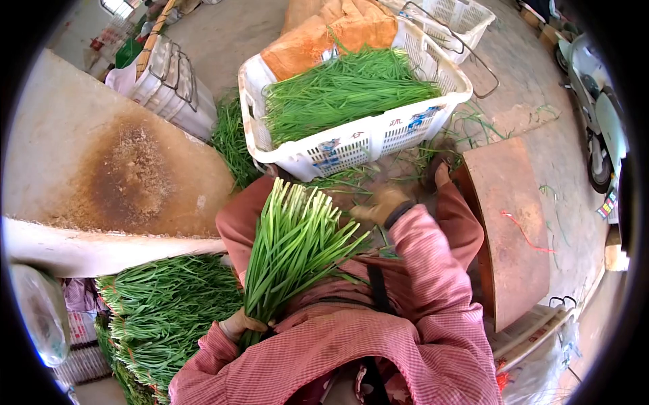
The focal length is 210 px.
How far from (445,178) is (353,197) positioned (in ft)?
1.205

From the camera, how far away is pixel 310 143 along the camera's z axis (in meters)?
0.493

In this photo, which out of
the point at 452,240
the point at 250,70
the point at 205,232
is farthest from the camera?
the point at 250,70

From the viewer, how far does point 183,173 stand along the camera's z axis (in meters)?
0.508

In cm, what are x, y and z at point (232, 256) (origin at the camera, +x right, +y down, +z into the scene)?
(-20.5, 12.4, 45.6)

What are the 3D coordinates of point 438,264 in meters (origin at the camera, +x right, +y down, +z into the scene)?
(0.190, 0.095, 0.278)

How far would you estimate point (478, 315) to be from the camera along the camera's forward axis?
22.4 centimetres

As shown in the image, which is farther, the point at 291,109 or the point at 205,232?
the point at 291,109

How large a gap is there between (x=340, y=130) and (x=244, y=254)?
37.3 cm

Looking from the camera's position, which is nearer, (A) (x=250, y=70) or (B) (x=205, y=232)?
(B) (x=205, y=232)

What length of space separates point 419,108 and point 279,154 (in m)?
0.386

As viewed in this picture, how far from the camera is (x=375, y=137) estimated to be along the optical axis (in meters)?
0.564

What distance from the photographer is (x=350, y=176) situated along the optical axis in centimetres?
82.1

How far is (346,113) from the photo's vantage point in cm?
59.1

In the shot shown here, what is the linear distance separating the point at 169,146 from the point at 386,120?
0.622 meters

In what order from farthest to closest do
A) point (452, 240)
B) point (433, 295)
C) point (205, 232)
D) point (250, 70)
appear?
point (250, 70), point (205, 232), point (452, 240), point (433, 295)

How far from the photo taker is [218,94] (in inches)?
42.26

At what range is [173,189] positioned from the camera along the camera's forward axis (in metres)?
0.449

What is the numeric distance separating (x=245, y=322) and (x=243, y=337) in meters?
0.040

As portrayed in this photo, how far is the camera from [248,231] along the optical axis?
0.446 m

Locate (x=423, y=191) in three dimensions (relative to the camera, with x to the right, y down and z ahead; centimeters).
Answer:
(42.7, -5.4, 76.5)

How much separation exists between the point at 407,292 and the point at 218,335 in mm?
402
